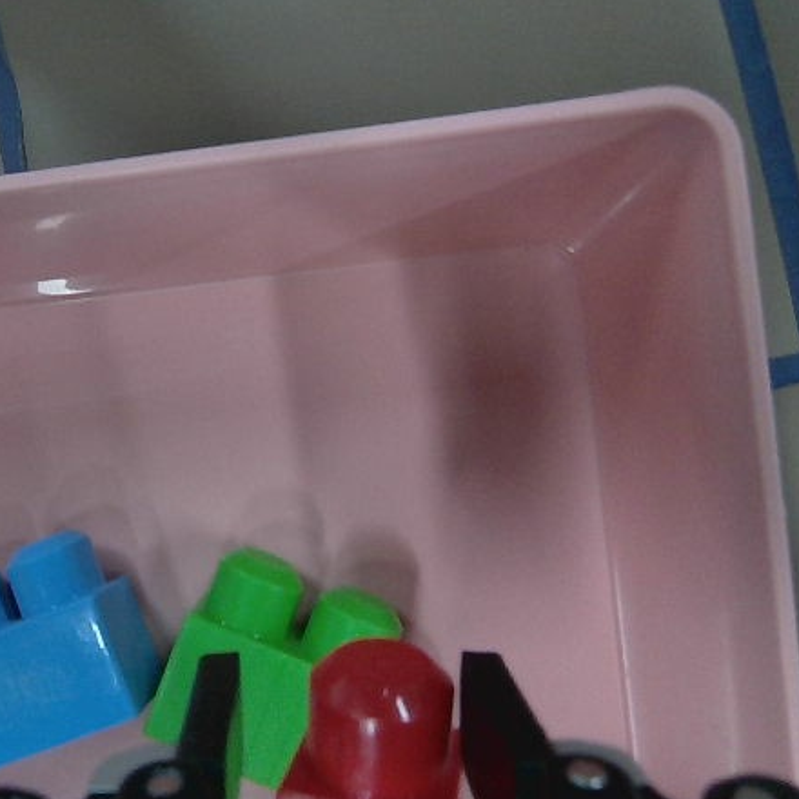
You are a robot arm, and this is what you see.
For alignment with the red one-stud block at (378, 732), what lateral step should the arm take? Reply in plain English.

About 0.4 centimetres to the right.

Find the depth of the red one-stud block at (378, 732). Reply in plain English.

Looks like 14.6 centimetres.

